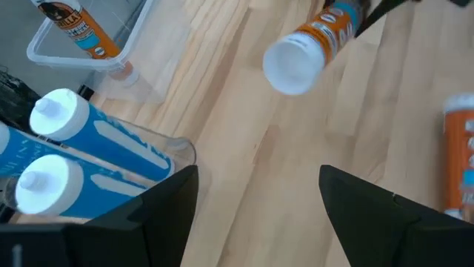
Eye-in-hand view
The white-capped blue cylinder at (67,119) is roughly 1.8 inches across.
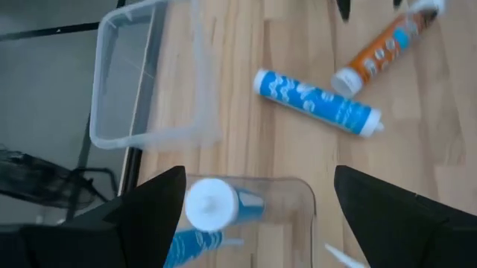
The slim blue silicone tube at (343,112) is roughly 1.7 inches across.
